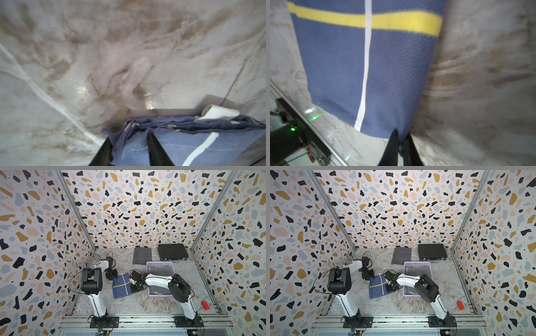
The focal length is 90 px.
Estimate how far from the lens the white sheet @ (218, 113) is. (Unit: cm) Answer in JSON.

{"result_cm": 8.8}

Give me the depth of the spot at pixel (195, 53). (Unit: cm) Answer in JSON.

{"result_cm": 6.4}

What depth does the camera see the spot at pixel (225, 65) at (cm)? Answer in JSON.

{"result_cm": 7.3}

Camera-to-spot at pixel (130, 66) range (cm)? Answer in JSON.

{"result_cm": 6.2}

